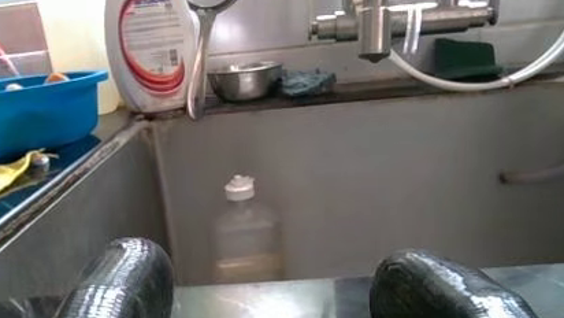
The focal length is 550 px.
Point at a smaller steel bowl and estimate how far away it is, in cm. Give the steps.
Position in the image: (244, 82)
Opposite edges: (210, 86), (280, 78)
Size in pixels = √((280 - 210)² + (86 - 78)²) = 70 px
Physical size ≈ 7.5 cm
Distance from the camera = focal length · physical size / size in pixels = 550 · 7.5 / 70 = 58.9 cm
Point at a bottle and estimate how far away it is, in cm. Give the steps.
Position in the image: (149, 25)
Opposite edges: (106, 13), (189, 13)
Size in pixels = 189 - 106 = 83 px
Physical size ≈ 8.5 cm
Distance from the camera = focal length · physical size / size in pixels = 550 · 8.5 / 83 = 56.3 cm
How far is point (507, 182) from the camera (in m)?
0.59
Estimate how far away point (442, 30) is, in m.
0.56
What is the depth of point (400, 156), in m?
0.59
